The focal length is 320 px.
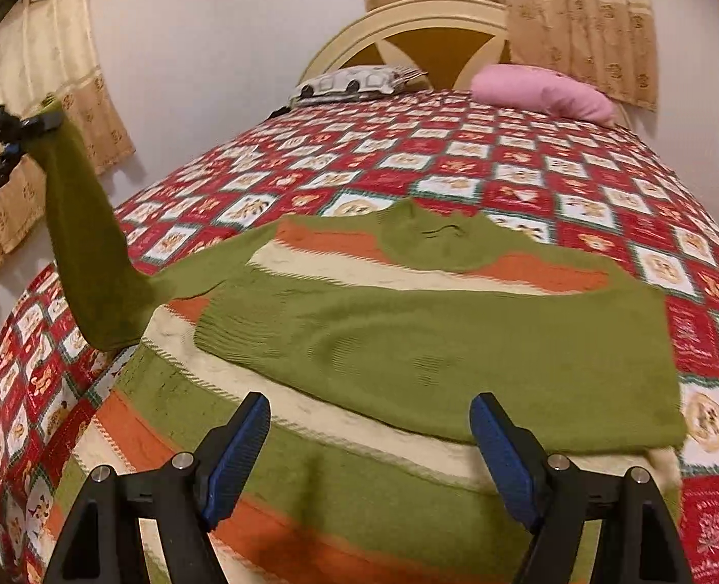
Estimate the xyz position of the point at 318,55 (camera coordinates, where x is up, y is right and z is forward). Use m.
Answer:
(1.406, -0.252, 1.464)

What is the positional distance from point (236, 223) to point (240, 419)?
384mm

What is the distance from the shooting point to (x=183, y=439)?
16.2 centimetres

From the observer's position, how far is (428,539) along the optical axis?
0.351 ft

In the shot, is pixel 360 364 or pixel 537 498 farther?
pixel 360 364

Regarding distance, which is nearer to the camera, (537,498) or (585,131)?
(537,498)

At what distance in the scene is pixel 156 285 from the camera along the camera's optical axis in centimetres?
30.4

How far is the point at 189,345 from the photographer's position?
219 mm

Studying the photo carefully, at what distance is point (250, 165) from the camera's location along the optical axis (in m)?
0.631

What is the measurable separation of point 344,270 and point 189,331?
5.63 inches

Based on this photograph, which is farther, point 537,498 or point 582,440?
point 582,440

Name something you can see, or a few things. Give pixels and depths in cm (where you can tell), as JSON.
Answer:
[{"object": "pink pillow", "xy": [544, 91], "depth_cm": 77.2}, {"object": "sleeve", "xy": [89, 247]}, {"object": "grey patterned pillow", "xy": [355, 84], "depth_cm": 119.0}, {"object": "cream headboard", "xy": [417, 27]}]

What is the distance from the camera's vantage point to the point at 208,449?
0.073 m

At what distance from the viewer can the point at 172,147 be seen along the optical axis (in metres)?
1.560

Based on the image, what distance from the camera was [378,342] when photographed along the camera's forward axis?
0.667 feet

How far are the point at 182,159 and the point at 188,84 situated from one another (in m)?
0.529

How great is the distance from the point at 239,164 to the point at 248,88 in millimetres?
1676

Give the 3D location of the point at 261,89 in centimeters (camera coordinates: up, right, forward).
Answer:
(139.8, -67.8, 176.0)
